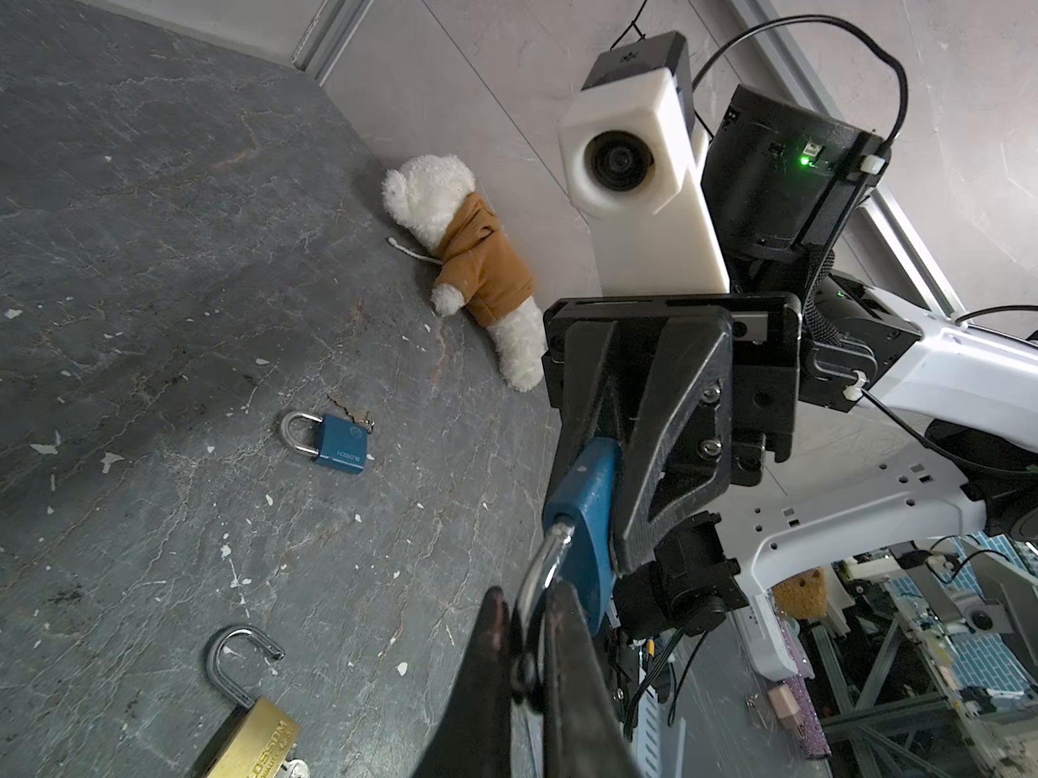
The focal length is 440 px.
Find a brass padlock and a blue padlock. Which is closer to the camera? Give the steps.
Brass padlock: pixel (261, 730), depth ≈ 21.1 cm
Blue padlock: pixel (339, 452), depth ≈ 32.0 cm
Comparison: 21.1 < 32.0
Answer: brass padlock
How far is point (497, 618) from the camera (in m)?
0.080
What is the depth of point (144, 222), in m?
0.314
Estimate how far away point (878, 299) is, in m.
0.274
